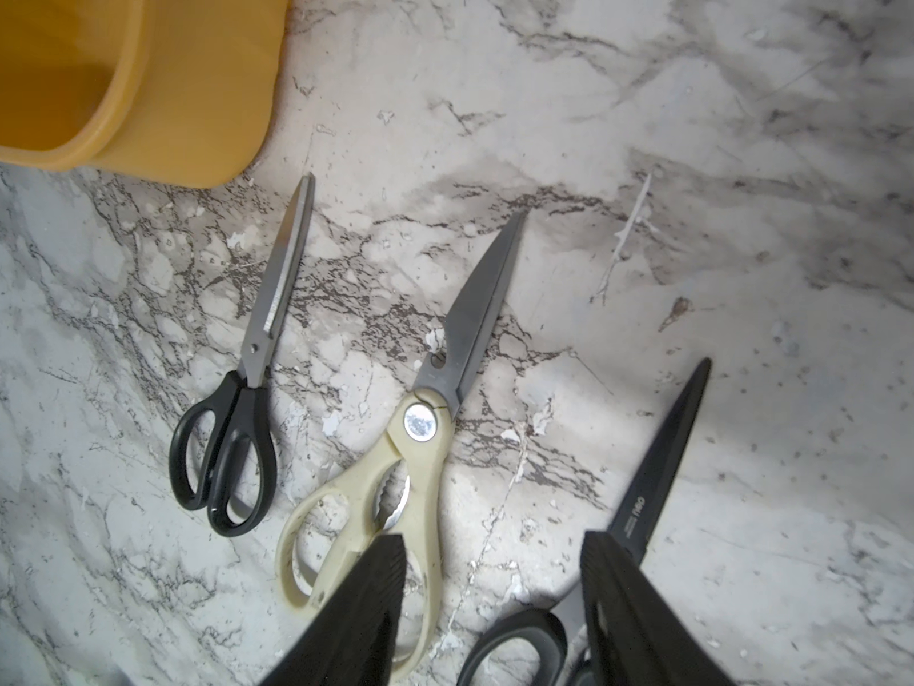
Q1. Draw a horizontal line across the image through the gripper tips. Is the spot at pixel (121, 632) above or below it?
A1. Below

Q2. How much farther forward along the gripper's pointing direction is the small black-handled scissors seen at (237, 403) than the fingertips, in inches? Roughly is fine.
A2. 3 inches

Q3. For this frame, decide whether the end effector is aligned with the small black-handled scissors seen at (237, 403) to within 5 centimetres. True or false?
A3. False

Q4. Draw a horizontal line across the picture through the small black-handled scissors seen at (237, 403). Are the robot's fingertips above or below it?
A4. Below

